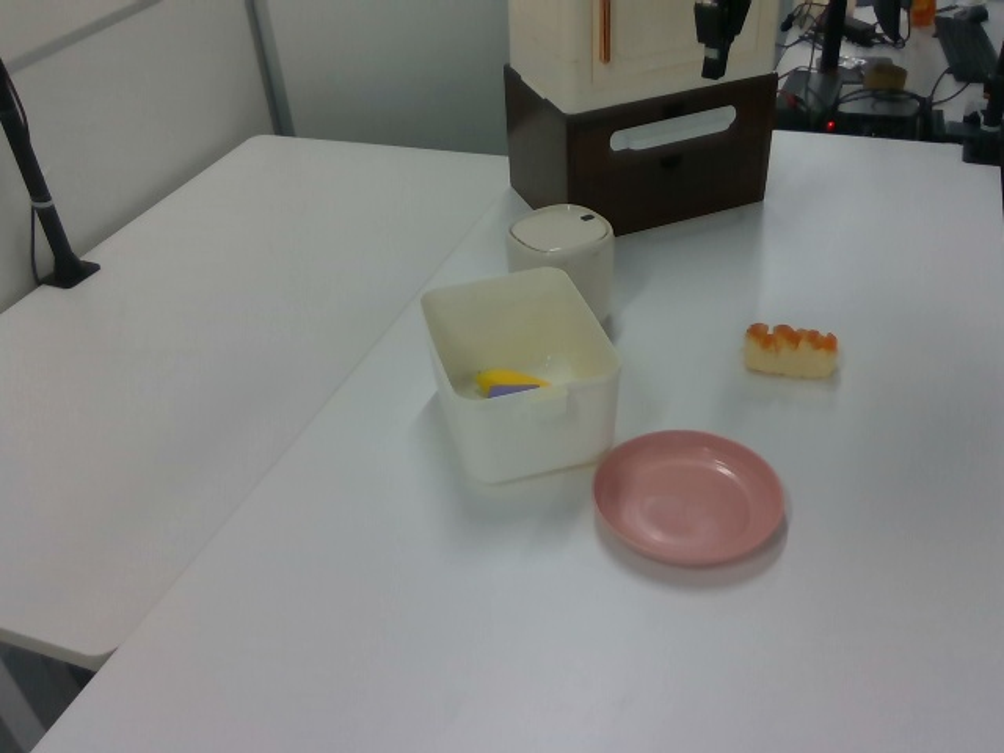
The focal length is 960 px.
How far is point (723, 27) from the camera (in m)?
1.10
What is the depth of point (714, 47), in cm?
110.4
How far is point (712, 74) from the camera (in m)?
1.13
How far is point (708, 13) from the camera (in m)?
1.05
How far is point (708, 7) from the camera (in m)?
1.05
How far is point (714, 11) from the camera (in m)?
1.05
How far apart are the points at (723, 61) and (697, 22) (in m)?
0.08
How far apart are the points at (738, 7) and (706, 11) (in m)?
0.07
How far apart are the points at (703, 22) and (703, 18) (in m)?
0.01
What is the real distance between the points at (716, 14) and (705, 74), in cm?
8.8
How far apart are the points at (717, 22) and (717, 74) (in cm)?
7.6
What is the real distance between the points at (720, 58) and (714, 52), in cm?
1.2
